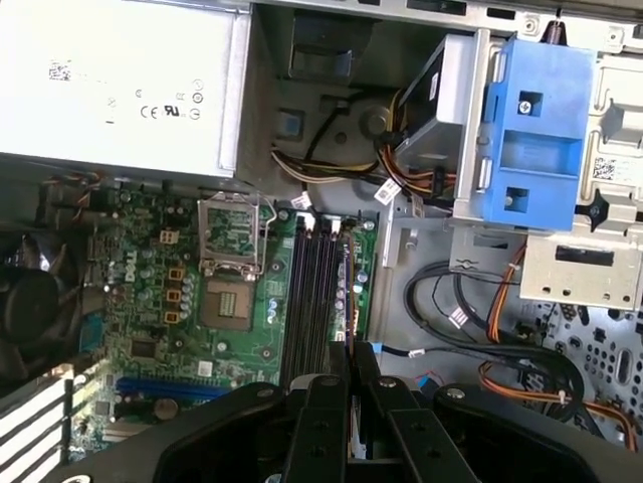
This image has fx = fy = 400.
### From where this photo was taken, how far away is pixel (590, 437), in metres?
0.086

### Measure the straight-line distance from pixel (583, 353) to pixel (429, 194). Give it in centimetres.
16.1

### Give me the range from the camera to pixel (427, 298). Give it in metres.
0.353

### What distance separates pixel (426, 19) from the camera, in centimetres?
17.7

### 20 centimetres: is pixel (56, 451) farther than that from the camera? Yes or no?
Yes

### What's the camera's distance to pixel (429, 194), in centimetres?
30.9

